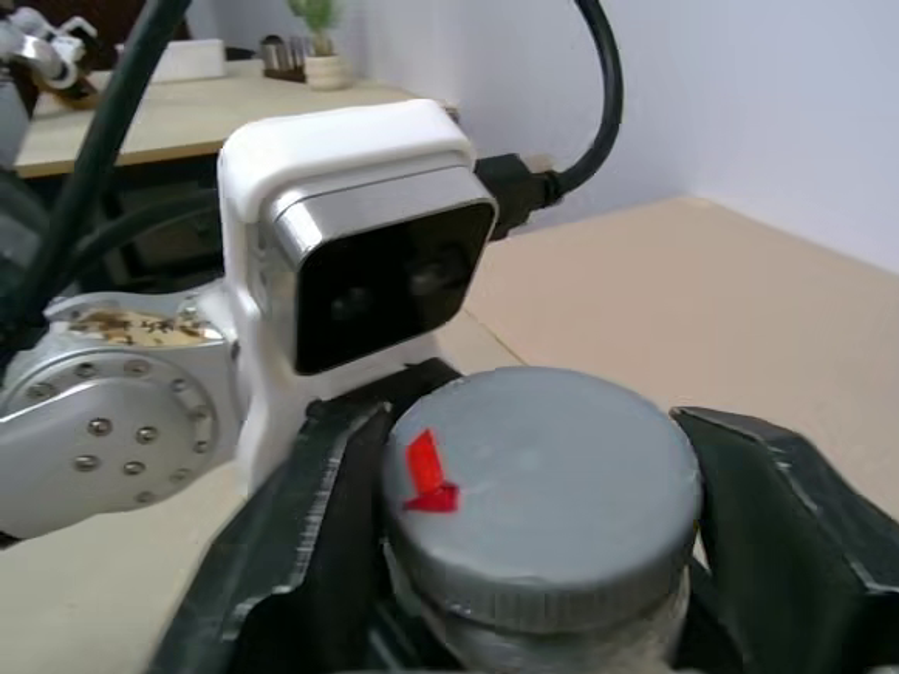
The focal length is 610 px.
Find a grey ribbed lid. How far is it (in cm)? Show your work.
Location: (543, 487)
Edge pixels: (387, 500), (700, 500)
Span in pixels = 700 − 387 = 313 px
Real span ≈ 4.2 cm
Distance from the camera = focal length × real span / span in pixels = 610 × 4.2 / 313 = 8.2 cm
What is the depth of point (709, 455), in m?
0.086
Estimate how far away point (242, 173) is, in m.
0.101
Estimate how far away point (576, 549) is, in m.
0.077
